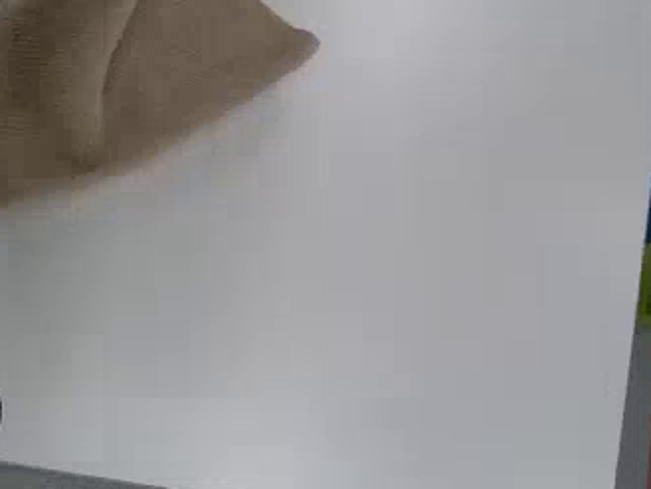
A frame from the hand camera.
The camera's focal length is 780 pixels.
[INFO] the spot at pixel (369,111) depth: 412 mm
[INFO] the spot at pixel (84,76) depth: 305 mm
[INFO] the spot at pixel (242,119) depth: 362 mm
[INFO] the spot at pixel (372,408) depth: 407 mm
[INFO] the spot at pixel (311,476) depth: 381 mm
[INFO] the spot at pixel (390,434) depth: 414 mm
